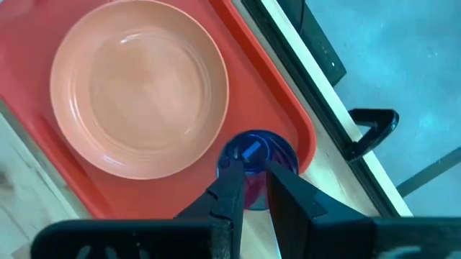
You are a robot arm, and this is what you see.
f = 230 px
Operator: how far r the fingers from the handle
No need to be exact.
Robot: ~31 cm
